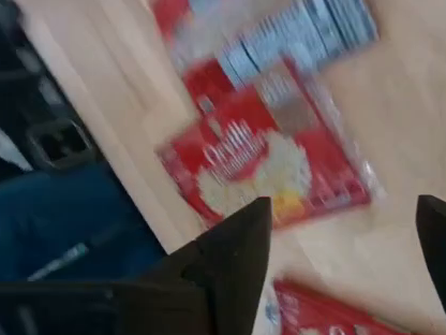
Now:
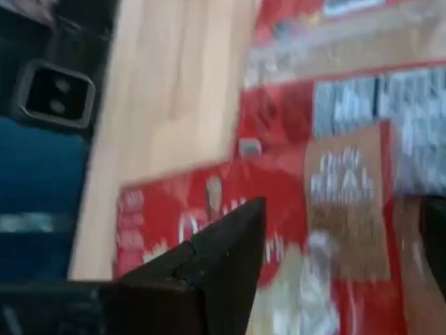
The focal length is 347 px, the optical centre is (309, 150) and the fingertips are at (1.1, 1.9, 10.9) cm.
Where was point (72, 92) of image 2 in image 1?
[67, 137]
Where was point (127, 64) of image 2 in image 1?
[85, 93]
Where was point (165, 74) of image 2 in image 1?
[121, 87]
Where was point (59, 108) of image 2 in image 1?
[69, 150]
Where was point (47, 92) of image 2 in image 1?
[54, 145]
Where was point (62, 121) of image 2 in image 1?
[78, 156]
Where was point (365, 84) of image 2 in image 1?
[237, 44]
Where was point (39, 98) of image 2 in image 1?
[52, 151]
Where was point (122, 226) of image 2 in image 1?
[172, 171]
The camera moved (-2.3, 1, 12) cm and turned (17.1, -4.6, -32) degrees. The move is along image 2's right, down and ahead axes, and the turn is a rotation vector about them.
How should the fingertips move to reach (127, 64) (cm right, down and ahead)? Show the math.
In image 1: (85, 93)
Lens distortion: small
Corrected for the turn = (85, 93) rotated by (-17.1, 4.6, 32) degrees = (162, 99)
Parallax in x = 162 - 127 = 35 px
Pixels from centre = 162 - 309 = -147 px
Depth = (focal length × move right - pixels from centre × move ahead) / parallax = (347 × (-2.3) - (-147) × 12) / 35 = (-798.1 - (-1764)) / 35 = 965.9 / 35 = 27.6 cm
Right of the camera ≈ -14.7 cm
Down from the camera ≈ -6.9 cm
Offset = (right, down, depth) - fingertips = (-14.7, -6.9, 27.6) - (1.1, 1.9, 10.9) = (-15.8, -8.8, 16.7) cm
Is that point where the fingertips would close? no
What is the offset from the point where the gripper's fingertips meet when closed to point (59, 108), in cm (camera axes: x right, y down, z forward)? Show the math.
In image 1: (69, 150)
Lens distortion: small
Corrected for the turn = (69, 150) rotated by (-17.1, 4.6, 32) degrees = (116, 133)
Parallax in x = 116 - 59 = 57 px
Pixels from centre = 116 - 309 = -193 px
Depth = (focal length × move right - pixels from centre × move ahead) / parallax = (347 × (-2.3) - (-193) × 12) / 57 = (-798.1 - (-2316)) / 57 = 1517.9 / 57 = 26.6 cm
Right of the camera ≈ -19.3 cm
Down from the camera ≈ -3.3 cm
Offset = (right, down, depth) - fingertips = (-19.3, -3.3, 26.6) - (1.1, 1.9, 10.9) = (-20.4, -5.2, 15.7) cm
Is that point where the fingertips would close? no
